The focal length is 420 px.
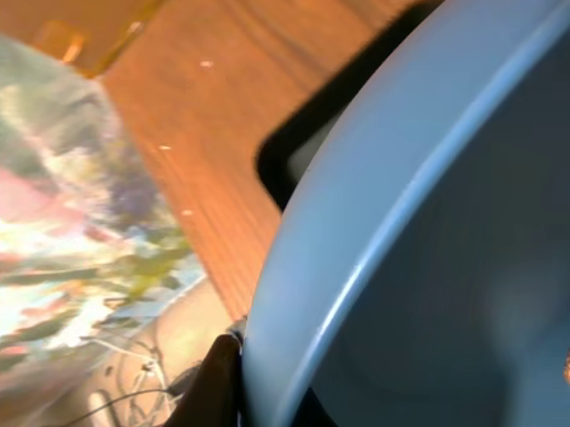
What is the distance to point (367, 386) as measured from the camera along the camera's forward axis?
128 millimetres

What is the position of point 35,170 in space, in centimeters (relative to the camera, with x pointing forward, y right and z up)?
(60.0, -38.3, 6.6)

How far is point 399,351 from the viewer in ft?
0.447

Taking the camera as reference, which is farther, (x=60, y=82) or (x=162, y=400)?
(x=162, y=400)

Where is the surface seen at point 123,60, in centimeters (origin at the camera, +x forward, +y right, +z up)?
(49.0, -19.9, 18.8)

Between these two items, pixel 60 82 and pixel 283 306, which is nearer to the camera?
pixel 283 306

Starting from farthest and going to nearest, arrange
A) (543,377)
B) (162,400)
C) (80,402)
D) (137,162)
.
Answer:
(80,402) > (162,400) > (137,162) > (543,377)

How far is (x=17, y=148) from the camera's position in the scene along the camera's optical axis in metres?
0.547

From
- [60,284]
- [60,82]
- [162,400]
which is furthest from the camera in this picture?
[162,400]

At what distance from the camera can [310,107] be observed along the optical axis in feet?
1.132

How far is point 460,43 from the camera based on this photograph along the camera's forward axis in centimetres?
6.0

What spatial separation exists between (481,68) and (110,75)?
1.736 ft

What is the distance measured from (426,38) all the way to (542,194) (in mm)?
103

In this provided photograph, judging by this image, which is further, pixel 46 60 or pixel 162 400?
pixel 162 400

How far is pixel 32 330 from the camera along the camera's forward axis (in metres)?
1.039

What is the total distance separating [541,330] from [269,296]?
143 millimetres

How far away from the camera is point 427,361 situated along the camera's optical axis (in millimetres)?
147

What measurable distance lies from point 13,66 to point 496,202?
52.3 cm

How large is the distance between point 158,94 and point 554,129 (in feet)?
1.345

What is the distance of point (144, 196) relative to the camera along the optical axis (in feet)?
2.732

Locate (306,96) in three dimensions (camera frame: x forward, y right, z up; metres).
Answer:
(0.374, 0.019, 0.105)

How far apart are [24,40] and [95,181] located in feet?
1.011

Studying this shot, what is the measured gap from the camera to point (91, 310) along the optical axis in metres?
1.140
